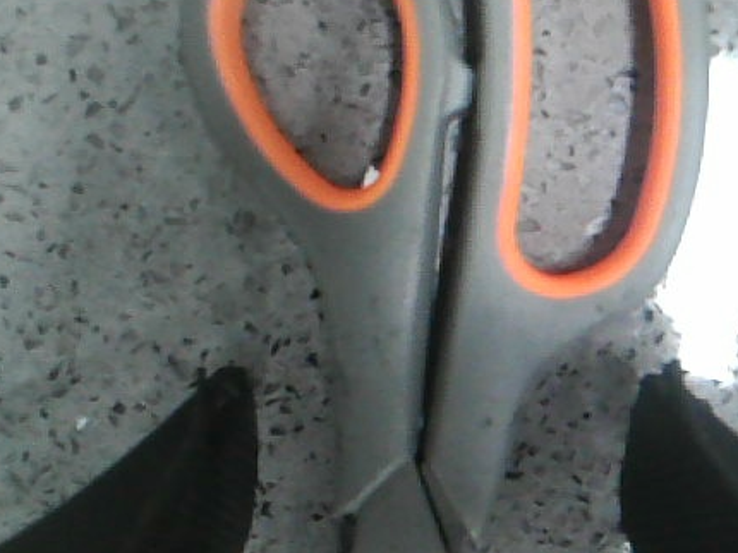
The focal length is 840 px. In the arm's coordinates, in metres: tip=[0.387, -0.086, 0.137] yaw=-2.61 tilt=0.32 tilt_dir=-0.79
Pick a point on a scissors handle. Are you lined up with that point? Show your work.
Scissors handle: pixel (510, 311)
Spot straight below the gripper: (446, 410)
Gap right in the image ≈ 0.009 m
Gap up in the image ≈ 0.016 m
Image right, in the arm's axes = (cos(yaw), sin(yaw)) = (cos(-2.61), sin(-2.61)) = (-0.862, -0.507)
Image up, in the arm's axes = (-sin(yaw), cos(yaw)) = (0.507, -0.862)
Move = gap right * image right + gap up * image up = 0.009 * (-0.862, -0.507) + 0.016 * (0.507, -0.862) = (0.000, -0.018) m
Target = tip + move = (0.387, -0.086) + (0.000, -0.018) = (0.387, -0.104) m
Length of the move = sqrt(0.000^2 + (-0.018)^2) = 0.018 m
Lined up (within 0.02 m)? 0.018 < 0.02, so yes
